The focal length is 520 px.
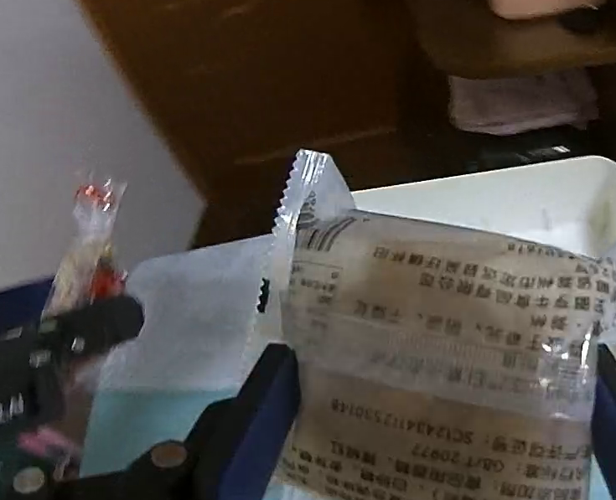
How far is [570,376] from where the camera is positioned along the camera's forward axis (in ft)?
0.278

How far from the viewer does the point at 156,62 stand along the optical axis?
1350 millimetres

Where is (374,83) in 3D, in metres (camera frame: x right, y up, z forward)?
(0.164, 0.437, 1.292)

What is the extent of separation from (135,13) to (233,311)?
1.043 metres

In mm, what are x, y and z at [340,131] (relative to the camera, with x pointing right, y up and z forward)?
(88, 335, 1435)

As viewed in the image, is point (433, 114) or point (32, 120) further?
point (433, 114)

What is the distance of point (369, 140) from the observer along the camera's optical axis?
1446 mm

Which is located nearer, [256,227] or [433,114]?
[433,114]

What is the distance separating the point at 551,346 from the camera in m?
0.087

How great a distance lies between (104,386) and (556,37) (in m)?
0.728

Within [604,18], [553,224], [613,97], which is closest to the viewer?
[553,224]

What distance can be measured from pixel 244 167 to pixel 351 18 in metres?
0.622

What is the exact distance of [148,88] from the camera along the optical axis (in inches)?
56.07

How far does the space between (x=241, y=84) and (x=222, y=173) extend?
1.179 feet

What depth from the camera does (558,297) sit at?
89 mm

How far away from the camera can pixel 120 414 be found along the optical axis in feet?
1.751

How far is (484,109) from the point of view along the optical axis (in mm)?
881

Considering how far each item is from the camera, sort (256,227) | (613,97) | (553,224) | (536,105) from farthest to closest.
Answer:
1. (256,227)
2. (536,105)
3. (613,97)
4. (553,224)

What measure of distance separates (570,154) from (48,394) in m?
0.959

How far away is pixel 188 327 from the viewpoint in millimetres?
573

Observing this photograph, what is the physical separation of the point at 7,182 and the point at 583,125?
1215mm

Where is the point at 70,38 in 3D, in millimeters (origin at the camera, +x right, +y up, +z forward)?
(-667, 532, 1189)

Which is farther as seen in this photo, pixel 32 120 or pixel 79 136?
pixel 79 136
